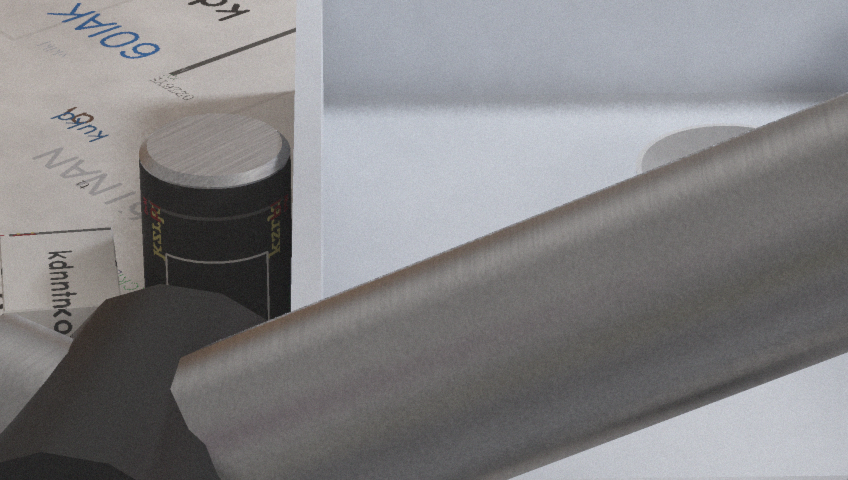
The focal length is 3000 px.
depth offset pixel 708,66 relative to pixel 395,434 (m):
0.8
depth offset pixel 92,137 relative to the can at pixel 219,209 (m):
0.3
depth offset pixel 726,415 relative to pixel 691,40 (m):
-0.3
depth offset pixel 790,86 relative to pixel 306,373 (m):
0.8
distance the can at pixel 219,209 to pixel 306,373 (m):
0.5
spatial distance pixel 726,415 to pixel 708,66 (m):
0.3
